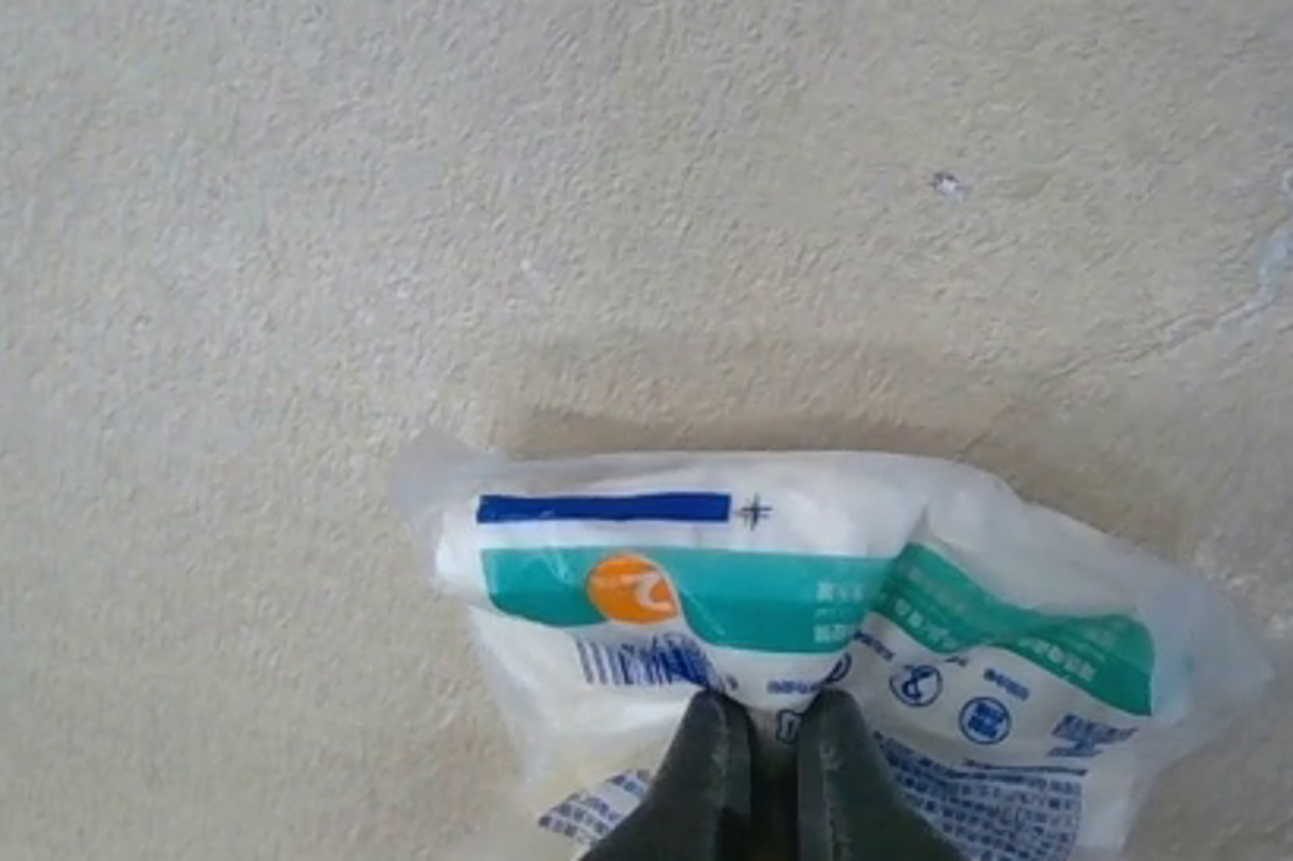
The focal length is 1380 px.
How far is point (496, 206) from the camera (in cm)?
13.9
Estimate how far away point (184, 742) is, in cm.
16.7
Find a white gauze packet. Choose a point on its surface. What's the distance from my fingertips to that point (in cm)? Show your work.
Where the fingertips would meet: at (776, 718), depth ≈ 15.0 cm
White gauze packet: at (780, 572), depth ≈ 13.0 cm
Forward = object depth - fingertip depth = 13.0 - 15.0 = -2.0 cm
Right of the fingertips ≈ 0.1 cm
Down from the fingertips ≈ -1.6 cm
Straight-line distance = √(forward² + right² + down²) = √((-2.0)² + 0.1² + (-1.6)²) = 2.6 cm
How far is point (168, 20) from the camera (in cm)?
13.3
